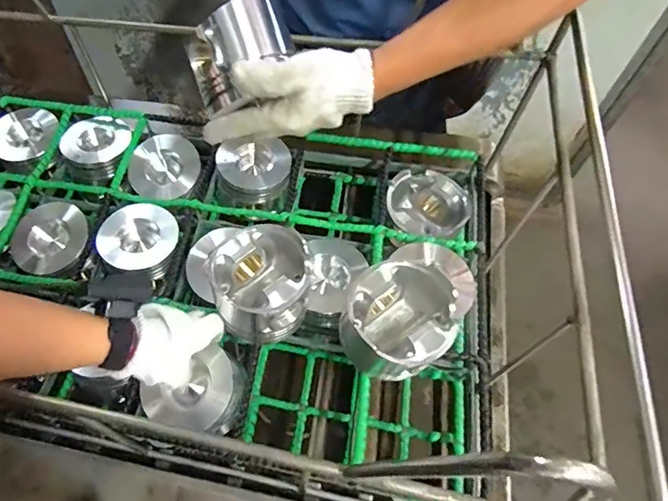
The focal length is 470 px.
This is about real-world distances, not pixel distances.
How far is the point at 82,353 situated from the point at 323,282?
31.5 centimetres

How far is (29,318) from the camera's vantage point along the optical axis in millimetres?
378

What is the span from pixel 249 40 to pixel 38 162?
1.417ft

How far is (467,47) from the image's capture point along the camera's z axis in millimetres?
477

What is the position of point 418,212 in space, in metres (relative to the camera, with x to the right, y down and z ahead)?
(0.120, -0.056, 0.725)

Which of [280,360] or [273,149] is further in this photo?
[280,360]

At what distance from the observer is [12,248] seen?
613mm

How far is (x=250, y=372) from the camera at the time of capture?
0.548 m

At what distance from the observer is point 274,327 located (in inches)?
20.29

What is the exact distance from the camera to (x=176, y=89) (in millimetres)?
1336

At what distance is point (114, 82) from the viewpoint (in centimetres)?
134.7

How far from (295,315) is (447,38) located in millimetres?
321

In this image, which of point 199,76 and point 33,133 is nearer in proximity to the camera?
point 199,76

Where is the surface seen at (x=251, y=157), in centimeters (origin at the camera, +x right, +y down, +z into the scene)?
(-12.8, -14.2, 71.3)

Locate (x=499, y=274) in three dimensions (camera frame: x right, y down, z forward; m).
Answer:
(0.236, 0.035, 0.738)

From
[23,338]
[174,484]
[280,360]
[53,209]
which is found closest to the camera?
[23,338]

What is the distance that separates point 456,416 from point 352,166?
0.405 m

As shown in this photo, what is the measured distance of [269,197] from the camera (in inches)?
27.75

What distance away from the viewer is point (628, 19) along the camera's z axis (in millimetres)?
1129

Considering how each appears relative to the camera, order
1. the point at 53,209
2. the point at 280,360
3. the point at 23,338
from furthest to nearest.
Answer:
the point at 280,360
the point at 53,209
the point at 23,338

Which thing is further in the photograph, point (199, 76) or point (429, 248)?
point (429, 248)

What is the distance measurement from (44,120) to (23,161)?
86mm

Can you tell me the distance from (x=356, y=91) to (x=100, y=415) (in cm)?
37.5
